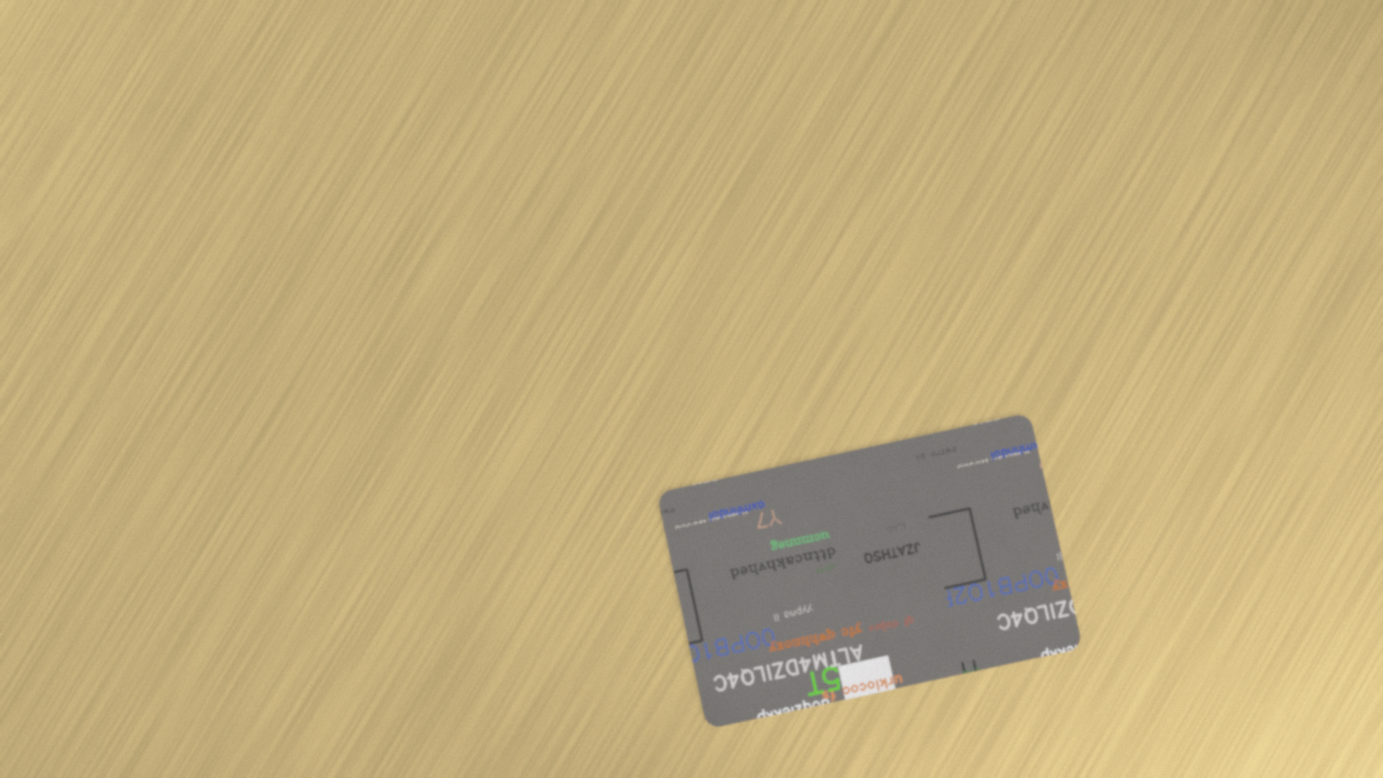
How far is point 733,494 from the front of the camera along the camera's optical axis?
0.50m

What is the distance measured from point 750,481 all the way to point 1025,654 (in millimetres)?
73

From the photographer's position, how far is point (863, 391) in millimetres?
504

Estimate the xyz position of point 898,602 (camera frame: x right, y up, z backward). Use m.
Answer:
(0.046, -0.048, -0.500)

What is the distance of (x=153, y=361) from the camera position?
1.655 feet

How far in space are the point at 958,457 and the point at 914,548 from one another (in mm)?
23

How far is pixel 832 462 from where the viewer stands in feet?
1.65

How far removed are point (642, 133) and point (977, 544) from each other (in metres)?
0.12

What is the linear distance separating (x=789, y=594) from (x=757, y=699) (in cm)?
2.4

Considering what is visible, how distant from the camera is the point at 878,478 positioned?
0.50 m

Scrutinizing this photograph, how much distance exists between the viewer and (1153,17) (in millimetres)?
511

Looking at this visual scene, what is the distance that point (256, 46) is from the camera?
1.673 ft

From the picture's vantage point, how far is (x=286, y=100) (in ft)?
1.67

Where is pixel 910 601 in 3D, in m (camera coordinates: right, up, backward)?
(0.049, -0.048, -0.500)

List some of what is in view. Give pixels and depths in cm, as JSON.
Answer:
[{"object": "card", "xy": [868, 571], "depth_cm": 50.0}]
